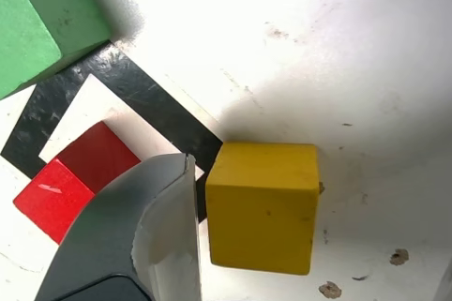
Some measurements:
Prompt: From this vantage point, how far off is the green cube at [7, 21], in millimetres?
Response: 120 millimetres.

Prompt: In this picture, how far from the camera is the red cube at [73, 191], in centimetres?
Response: 15.2 centimetres.

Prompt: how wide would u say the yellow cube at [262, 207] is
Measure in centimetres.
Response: 4.0 centimetres.

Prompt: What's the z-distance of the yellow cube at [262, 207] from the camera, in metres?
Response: 0.133 metres.

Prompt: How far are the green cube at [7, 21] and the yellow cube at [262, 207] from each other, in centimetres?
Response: 10.7 centimetres.

